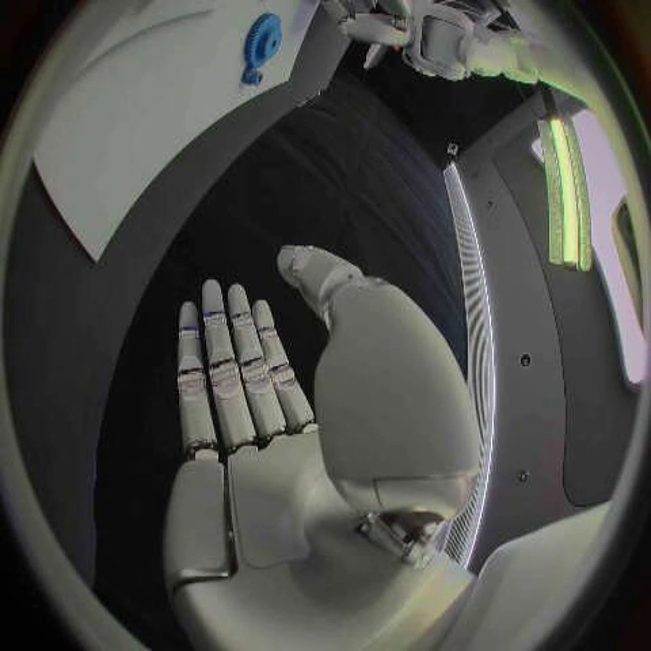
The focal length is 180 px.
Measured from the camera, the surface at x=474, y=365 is 4 feet away.
